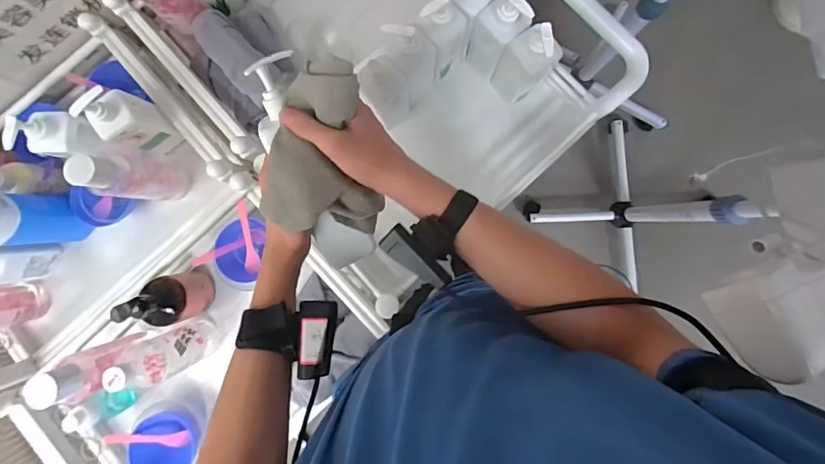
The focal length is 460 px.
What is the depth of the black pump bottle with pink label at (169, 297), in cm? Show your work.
Opposite edges: (110, 316), (215, 288)
True size ≈ 15.9 cm
Apparent size = √((215 − 110)² + (316 − 288)²) = 109 px
Depth = focal length × true size / apparent size = 460 × 15.9 / 109 = 67.1 cm
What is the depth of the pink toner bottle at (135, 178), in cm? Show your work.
Opposite edges: (64, 177), (189, 178)
True size ≈ 18.9 cm
Apparent size = √((189 − 64)² + (178 − 177)²) = 125 px
Depth = focal length × true size / apparent size = 460 × 18.9 / 125 = 69.6 cm
